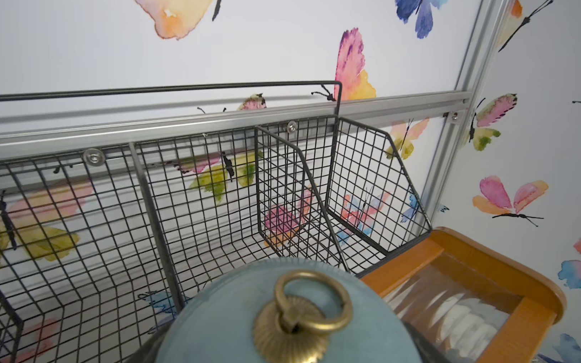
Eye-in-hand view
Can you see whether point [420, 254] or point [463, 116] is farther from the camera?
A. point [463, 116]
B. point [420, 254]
A
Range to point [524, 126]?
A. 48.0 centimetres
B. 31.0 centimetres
A
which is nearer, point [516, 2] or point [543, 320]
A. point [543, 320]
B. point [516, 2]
A
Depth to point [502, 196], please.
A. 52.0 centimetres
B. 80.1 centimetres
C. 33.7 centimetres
A
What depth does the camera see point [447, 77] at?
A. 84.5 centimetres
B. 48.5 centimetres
B
